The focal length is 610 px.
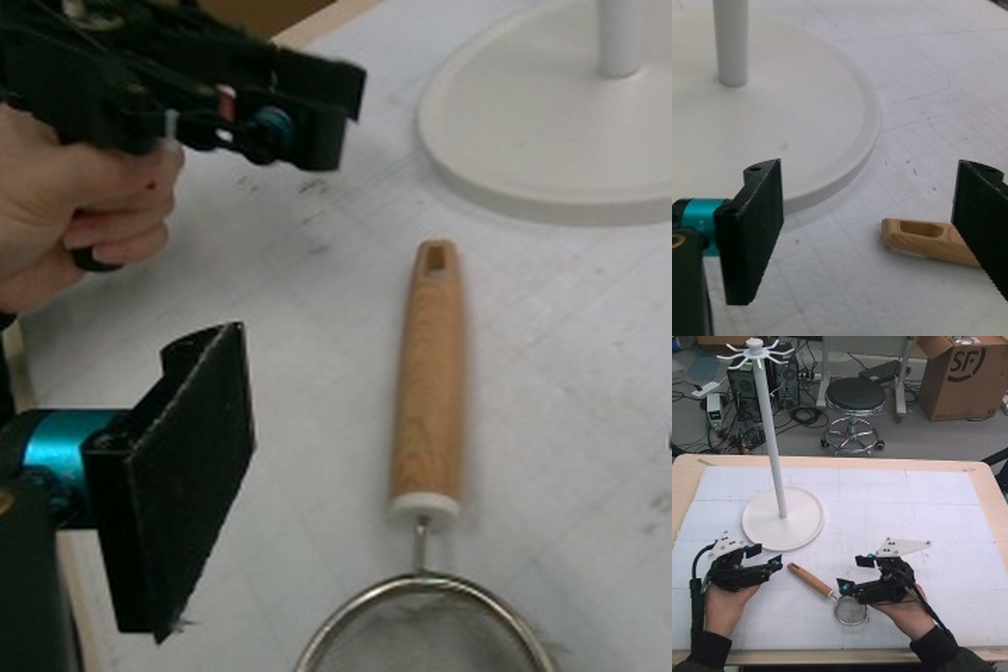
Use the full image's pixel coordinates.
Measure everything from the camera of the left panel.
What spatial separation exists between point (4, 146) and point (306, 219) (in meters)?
0.132

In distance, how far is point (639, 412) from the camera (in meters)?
0.182

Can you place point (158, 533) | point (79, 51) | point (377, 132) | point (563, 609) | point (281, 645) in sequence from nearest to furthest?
point (158, 533), point (563, 609), point (281, 645), point (79, 51), point (377, 132)

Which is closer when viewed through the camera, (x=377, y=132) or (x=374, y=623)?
(x=374, y=623)

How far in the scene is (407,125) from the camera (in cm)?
34.4

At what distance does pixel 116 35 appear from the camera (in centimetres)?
23.3

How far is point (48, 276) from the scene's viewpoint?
0.954ft

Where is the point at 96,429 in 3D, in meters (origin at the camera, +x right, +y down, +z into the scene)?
(-0.028, 0.011, 0.076)

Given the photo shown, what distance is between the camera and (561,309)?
22.0 cm

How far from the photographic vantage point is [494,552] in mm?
172

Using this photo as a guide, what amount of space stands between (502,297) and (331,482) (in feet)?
0.316

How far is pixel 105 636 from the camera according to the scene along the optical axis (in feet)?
0.664

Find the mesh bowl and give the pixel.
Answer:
(424, 630)

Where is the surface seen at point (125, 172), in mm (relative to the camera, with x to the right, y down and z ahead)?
(-83, -65, 251)

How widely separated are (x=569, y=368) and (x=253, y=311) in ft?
0.470

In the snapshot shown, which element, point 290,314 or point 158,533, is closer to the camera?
point 158,533

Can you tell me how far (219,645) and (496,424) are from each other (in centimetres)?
10.9

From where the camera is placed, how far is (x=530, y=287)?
9.14 inches
